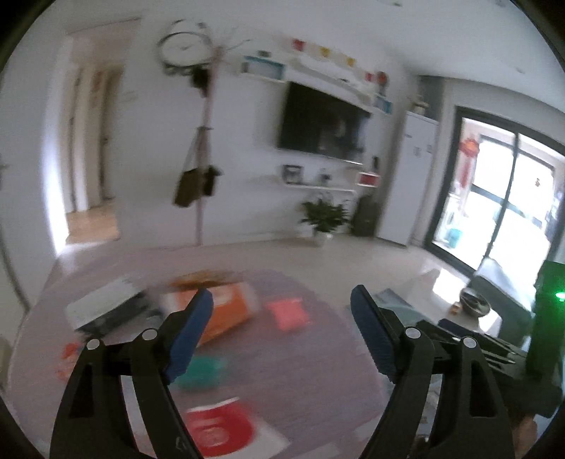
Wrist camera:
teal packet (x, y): [200, 371]
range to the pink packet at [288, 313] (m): 0.3
